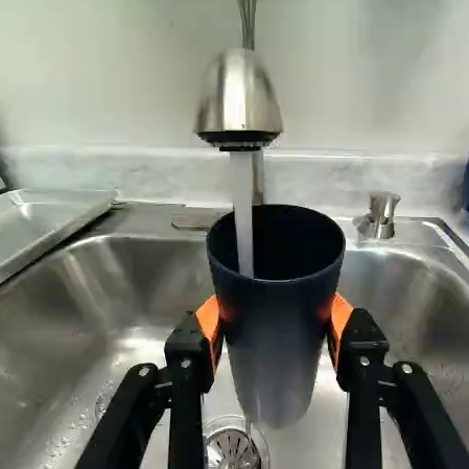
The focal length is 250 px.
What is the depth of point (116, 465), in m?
0.088
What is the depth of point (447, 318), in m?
0.302
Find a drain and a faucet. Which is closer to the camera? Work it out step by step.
Drain: pixel (236, 456), depth: about 32.9 cm
Faucet: pixel (375, 225), depth: about 36.8 cm
Depths: 32.9 < 36.8
Closer to the camera: drain
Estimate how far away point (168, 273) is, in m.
0.404
